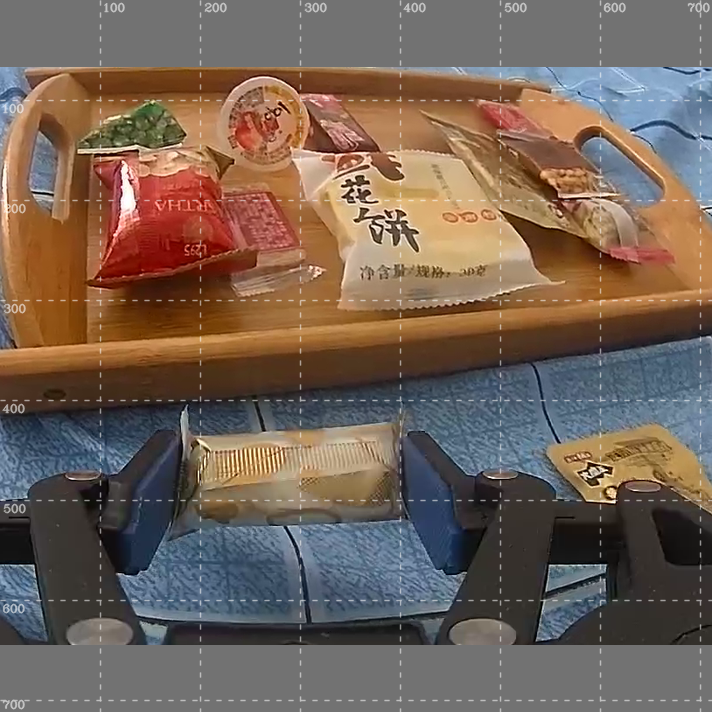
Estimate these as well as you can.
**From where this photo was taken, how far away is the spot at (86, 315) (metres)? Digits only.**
0.231

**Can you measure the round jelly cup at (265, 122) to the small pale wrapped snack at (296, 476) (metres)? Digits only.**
0.225

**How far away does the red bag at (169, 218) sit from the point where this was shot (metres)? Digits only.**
0.232

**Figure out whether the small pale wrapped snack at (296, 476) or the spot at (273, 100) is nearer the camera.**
small pale wrapped snack at (296, 476)

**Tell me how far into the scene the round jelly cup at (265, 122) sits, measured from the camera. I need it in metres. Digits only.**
0.312

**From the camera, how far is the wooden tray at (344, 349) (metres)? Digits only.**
0.223

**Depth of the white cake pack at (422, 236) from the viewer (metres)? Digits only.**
0.263

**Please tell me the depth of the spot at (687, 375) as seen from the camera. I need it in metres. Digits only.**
0.276

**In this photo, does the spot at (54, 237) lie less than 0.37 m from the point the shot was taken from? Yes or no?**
Yes.

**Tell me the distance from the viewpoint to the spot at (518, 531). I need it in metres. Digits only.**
0.087

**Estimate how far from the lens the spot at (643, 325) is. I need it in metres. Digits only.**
0.274

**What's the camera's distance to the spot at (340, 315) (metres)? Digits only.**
0.252

